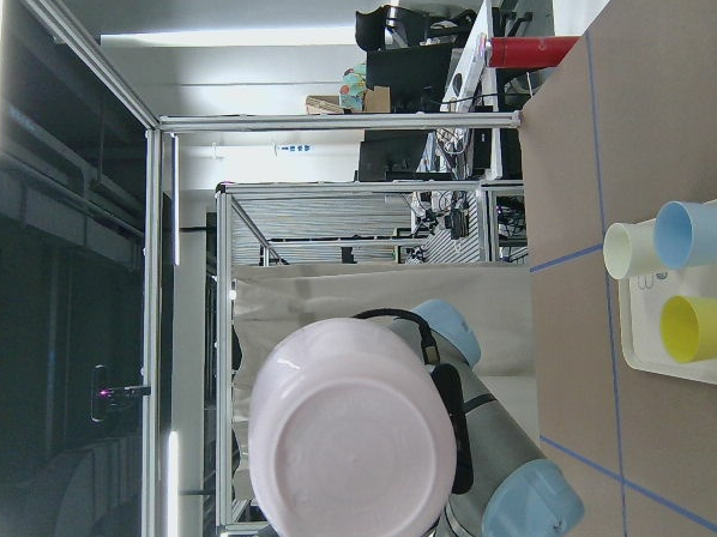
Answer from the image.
The point at column 155, row 362 sits 128.2 cm from the camera.
The point at column 151, row 329 sits 128.1 cm from the camera.
The point at column 679, row 23 sits 74.0 cm from the camera.
The point at column 524, row 496 sits 36.7 cm from the camera.
The point at column 562, row 512 sits 35.6 cm from the camera.
